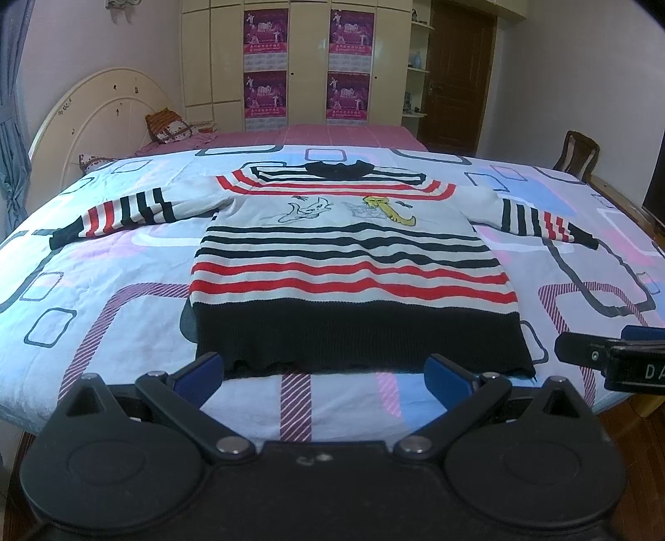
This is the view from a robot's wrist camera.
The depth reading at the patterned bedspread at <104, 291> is 345 millimeters.
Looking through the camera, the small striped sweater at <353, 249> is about 416 millimeters away.
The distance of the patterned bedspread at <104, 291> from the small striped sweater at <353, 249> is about 353 millimeters.
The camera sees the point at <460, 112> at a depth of 2950 millimeters.
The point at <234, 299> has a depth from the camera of 338 millimeters.
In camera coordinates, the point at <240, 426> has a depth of 231 millimeters.
